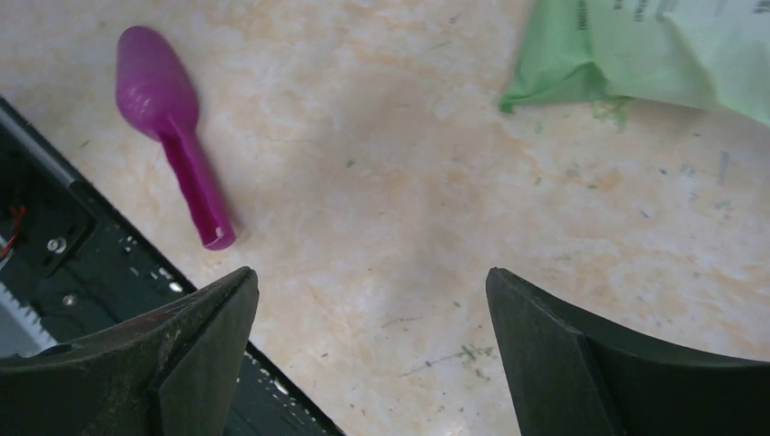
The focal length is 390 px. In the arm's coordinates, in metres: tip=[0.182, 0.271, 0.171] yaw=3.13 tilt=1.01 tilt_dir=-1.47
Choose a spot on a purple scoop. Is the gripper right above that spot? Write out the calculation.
Purple scoop: at (156, 99)
Going straight down, the gripper lands at: (412, 274)
Error right in the image ≈ -0.205 m
Error up in the image ≈ 0.140 m
Image right, in the arm's axes = (cos(yaw), sin(yaw)) = (cos(3.13), sin(3.13)) = (-1.000, 0.012)
Image up, in the arm's axes = (-sin(yaw), cos(yaw)) = (-0.012, -1.000)
Move = error right * image right + error up * image up = -0.205 * (-1.000, 0.012) + 0.140 * (-0.012, -1.000) = (0.203, -0.142) m
Target = tip + move = (0.182, 0.271) + (0.203, -0.142) = (0.385, 0.129) m
Distance to move = sqrt(0.203^2 + (-0.142)^2) = 0.248 m
Lined up (within 0.02 m)? 0.248 >= 0.02, so no
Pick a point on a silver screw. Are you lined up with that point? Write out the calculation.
Silver screw: at (57, 244)
Going straight down, the gripper lands at: (412, 274)
Error right in the image ≈ -0.318 m
Error up in the image ≈ 0.024 m
Image right, in the arm's axes = (cos(yaw), sin(yaw)) = (cos(3.13), sin(3.13)) = (-1.000, 0.012)
Image up, in the arm's axes = (-sin(yaw), cos(yaw)) = (-0.012, -1.000)
Move = error right * image right + error up * image up = -0.318 * (-1.000, 0.012) + 0.024 * (-0.012, -1.000) = (0.318, -0.028) m
Target = tip + move = (0.182, 0.271) + (0.318, -0.028) = (0.500, 0.243) m
Distance to move = sqrt(0.318^2 + (-0.028)^2) = 0.319 m
Lined up (within 0.02 m)? 0.319 >= 0.02, so no
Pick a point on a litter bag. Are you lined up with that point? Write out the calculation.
Litter bag: at (677, 52)
Going straight down, the gripper lands at: (412, 274)
Error right in the image ≈ 0.154 m
Error up in the image ≈ 0.121 m
Image right, in the arm's axes = (cos(yaw), sin(yaw)) = (cos(3.13), sin(3.13)) = (-1.000, 0.012)
Image up, in the arm's axes = (-sin(yaw), cos(yaw)) = (-0.012, -1.000)
Move = error right * image right + error up * image up = 0.154 * (-1.000, 0.012) + 0.121 * (-0.012, -1.000) = (-0.155, -0.119) m
Target = tip + move = (0.182, 0.271) + (-0.155, -0.119) = (0.027, 0.152) m
Distance to move = sqrt((-0.155)^2 + (-0.119)^2) = 0.195 m
Lined up (within 0.02 m)? 0.195 >= 0.02, so no
